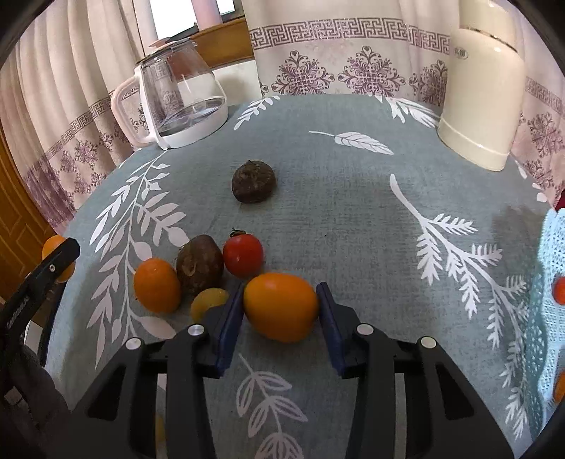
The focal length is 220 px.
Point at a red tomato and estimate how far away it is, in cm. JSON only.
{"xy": [242, 249], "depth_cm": 13.8}
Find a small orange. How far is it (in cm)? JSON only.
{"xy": [155, 281], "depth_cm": 12.3}
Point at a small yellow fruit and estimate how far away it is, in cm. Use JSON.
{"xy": [212, 297], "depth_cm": 12.1}
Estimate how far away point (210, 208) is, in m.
0.204
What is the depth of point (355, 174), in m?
0.195
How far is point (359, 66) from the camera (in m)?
0.340
